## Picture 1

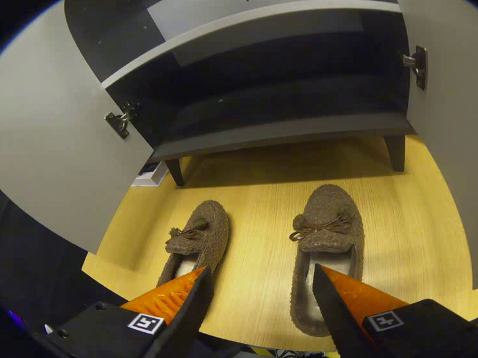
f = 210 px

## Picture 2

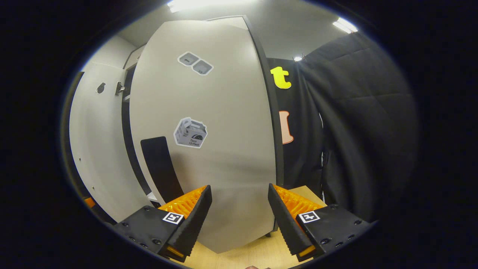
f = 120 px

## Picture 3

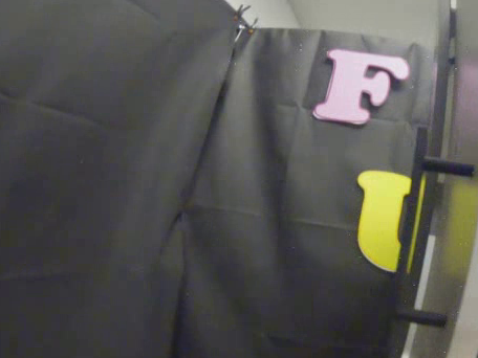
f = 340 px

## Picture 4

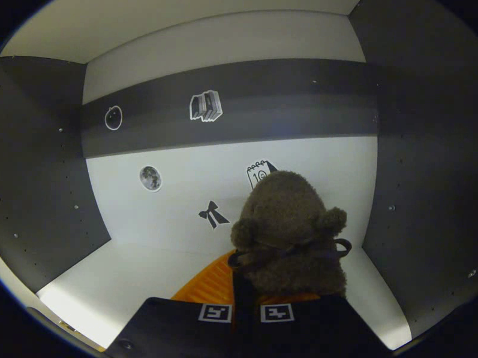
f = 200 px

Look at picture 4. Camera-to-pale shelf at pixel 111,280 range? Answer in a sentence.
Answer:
Seen from the camera, the pale shelf at pixel 111,280 lies at a depth of 21.6 centimeters.
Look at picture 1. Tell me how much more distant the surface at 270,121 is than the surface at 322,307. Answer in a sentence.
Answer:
Relative to the camera, the surface at 270,121 is deeper than the surface at 322,307 by 22.4 centimeters.
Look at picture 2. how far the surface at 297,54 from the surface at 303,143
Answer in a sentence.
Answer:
The vector from the surface at 297,54 to the surface at 303,143 has a length of 109.9 centimeters.
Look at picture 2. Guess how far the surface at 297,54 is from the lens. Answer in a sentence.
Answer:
Relative to the camera, the surface at 297,54 sits at a depth of 87.9 centimeters.
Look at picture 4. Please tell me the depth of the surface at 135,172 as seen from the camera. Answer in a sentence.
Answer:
From where the picture was taken, the surface at 135,172 is about 27.7 centimeters away.
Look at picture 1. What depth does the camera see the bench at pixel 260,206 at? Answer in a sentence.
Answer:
The camera depth at the bench at pixel 260,206 is 35.9 centimeters.
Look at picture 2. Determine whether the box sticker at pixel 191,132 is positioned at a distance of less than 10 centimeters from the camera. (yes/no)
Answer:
no
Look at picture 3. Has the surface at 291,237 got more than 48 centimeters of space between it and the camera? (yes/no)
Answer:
yes
